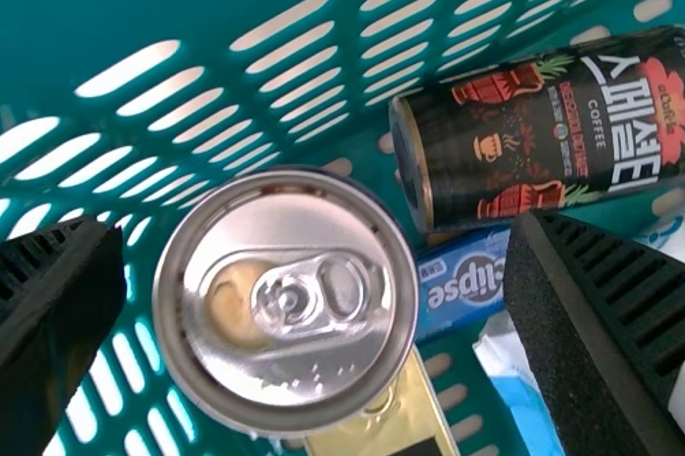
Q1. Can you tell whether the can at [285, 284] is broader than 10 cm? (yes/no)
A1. no

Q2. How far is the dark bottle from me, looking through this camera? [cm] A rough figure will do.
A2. 20

